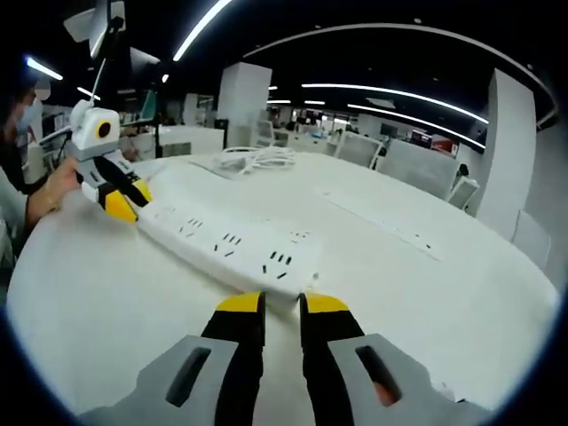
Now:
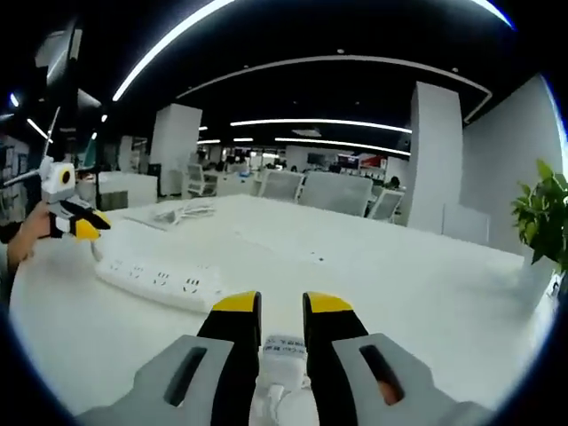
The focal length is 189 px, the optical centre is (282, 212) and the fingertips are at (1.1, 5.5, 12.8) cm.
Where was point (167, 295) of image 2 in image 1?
[231, 273]
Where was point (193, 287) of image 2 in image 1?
[282, 267]
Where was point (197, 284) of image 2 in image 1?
[288, 263]
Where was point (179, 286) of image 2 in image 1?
[256, 262]
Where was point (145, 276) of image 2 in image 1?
[202, 236]
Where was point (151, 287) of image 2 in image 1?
[209, 254]
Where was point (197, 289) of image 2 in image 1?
[287, 272]
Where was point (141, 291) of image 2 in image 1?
[193, 257]
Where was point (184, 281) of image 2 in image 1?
[266, 255]
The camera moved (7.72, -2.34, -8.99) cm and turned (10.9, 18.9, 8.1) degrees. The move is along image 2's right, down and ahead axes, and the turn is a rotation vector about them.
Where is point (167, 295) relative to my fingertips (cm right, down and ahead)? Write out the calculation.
In image 1: (231, 273)
Lens distortion: too large to triangulate
Depth ≈ 19.1 cm
Right of the camera ≈ -14.8 cm
Down from the camera ≈ 10.7 cm
From the fingertips = (right, down, depth) - fingertips = (-14.8, 10.7, 19.1) - (1.1, 5.5, 12.8) = (-15.9, 5.2, 6.3) cm
Between the fingers? no
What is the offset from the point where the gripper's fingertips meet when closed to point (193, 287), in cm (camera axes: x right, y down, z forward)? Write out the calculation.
In image 1: (282, 267)
Lens distortion: too large to triangulate
Depth ≈ 21.3 cm
Right of the camera ≈ -11.6 cm
Down from the camera ≈ 9.8 cm
From the fingertips = (right, down, depth) - fingertips = (-11.6, 9.8, 21.3) - (1.1, 5.5, 12.8) = (-12.7, 4.3, 8.5) cm
Between the fingers? no
